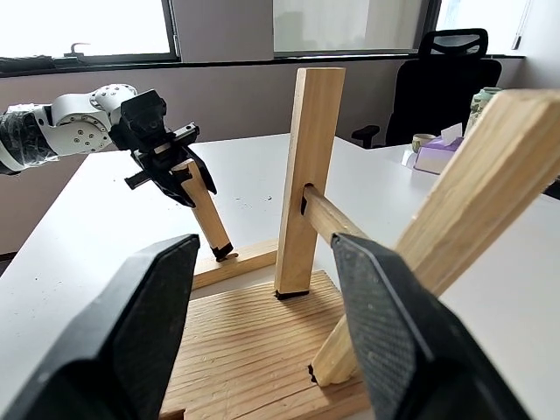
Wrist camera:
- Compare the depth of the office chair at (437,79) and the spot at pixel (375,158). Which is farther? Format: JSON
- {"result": "office chair at (437,79)"}
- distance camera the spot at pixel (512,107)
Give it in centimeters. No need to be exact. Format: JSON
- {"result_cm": 8}
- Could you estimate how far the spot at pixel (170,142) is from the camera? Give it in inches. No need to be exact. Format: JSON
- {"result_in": 12}
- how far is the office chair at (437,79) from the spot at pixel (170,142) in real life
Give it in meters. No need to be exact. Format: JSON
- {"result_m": 1.67}
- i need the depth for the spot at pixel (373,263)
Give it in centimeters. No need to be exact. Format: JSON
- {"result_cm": 7}
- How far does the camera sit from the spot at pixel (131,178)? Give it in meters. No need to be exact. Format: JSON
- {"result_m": 0.30}
